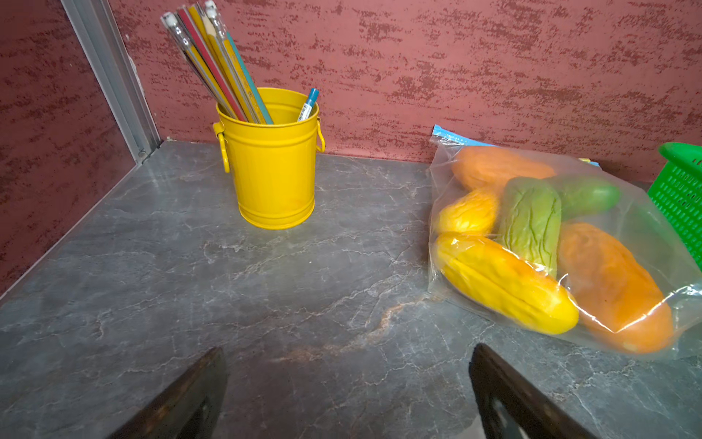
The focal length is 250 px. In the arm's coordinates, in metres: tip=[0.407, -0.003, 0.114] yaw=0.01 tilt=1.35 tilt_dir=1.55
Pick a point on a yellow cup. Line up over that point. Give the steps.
Yellow cup: pixel (274, 162)
Where the gripper would land: (329, 429)
Offset right in the image ≈ -0.067 m
Offset up in the image ≈ 0.166 m
Image right, in the arm's axes = (cos(yaw), sin(yaw)) = (cos(0.01), sin(0.01)) = (1.000, 0.010)
Image up, in the arm's axes = (-sin(yaw), cos(yaw)) = (-0.010, 1.000)
Move = offset right × image right + offset up × image up = -0.067 × (1.000, 0.010) + 0.166 × (-0.010, 1.000) = (-0.069, 0.165) m
New position = tip + move = (0.407, -0.003) + (-0.069, 0.165) = (0.338, 0.162) m
Length of the move = √((-0.069)² + 0.165²) = 0.179 m
Lined up to begin with (within 0.02 m)? 0.179 ≥ 0.02, so no
